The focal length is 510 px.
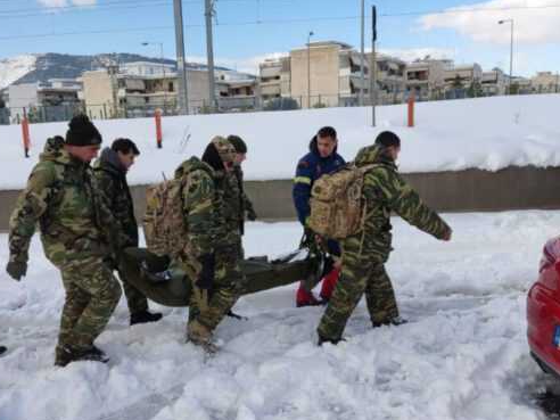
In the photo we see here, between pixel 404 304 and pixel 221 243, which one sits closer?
pixel 221 243

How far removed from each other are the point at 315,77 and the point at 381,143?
75143 mm

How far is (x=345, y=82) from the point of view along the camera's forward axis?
7443 cm

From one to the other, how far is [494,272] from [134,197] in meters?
6.30

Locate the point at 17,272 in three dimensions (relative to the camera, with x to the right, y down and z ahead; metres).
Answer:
(-1.74, 0.41, 3.39)

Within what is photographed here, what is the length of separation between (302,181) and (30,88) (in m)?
60.4

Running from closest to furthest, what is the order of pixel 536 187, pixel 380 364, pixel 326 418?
pixel 326 418 → pixel 380 364 → pixel 536 187

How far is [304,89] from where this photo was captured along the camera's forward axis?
76.3 m

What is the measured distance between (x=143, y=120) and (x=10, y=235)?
1137 centimetres

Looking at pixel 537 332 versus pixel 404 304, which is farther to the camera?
pixel 404 304

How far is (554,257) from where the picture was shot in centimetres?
303

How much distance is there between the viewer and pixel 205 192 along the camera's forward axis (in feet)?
12.1

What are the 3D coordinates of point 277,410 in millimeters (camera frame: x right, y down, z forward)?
(-17, 1239, 3147)

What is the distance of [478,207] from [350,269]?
608 cm

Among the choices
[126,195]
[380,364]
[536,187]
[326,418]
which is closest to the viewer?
[326,418]

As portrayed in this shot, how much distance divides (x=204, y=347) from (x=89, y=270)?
1058 mm

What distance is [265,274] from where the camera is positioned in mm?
4585

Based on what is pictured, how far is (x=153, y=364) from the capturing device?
3.73 metres

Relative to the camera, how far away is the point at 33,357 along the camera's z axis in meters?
3.99

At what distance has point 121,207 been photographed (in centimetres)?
465

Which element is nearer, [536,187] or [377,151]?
[377,151]

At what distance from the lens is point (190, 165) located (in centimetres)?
381

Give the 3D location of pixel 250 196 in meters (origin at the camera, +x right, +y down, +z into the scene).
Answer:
(-0.52, -0.25, 9.17)
